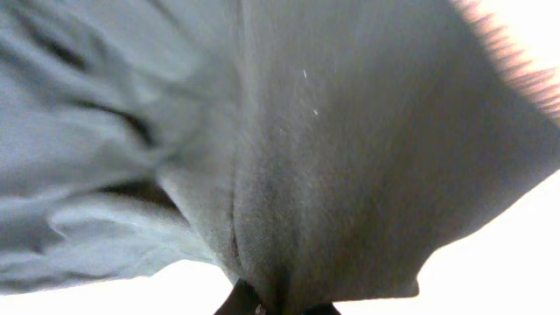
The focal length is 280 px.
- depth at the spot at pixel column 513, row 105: 16.9 cm
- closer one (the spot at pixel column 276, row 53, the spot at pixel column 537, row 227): The spot at pixel column 276, row 53
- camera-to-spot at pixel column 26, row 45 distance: 18.3 cm
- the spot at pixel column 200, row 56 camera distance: 17.8 cm
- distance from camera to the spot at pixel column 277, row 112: 17.7 cm
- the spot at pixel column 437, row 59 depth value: 16.2 cm
